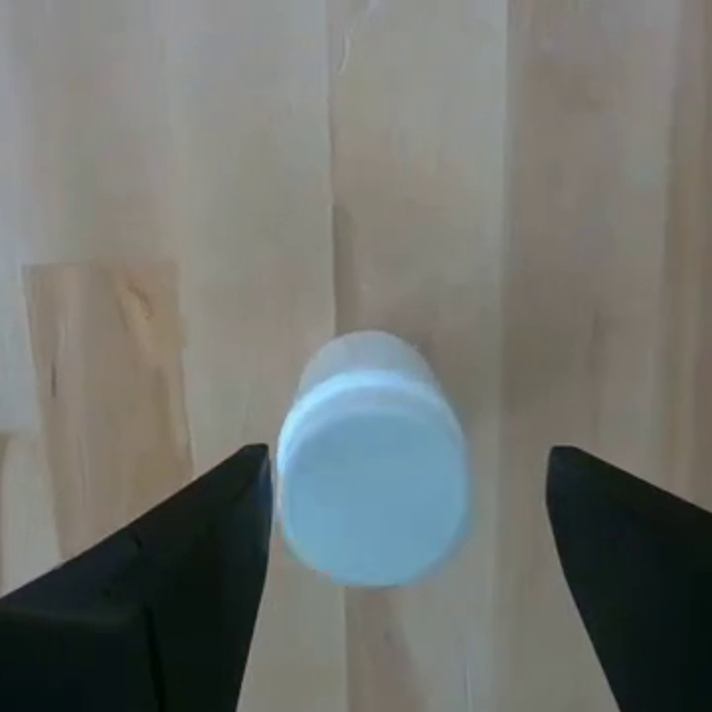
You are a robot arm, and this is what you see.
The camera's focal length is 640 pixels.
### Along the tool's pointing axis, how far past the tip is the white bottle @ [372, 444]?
1.3 cm.

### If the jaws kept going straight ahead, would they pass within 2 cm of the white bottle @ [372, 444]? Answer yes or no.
Yes.

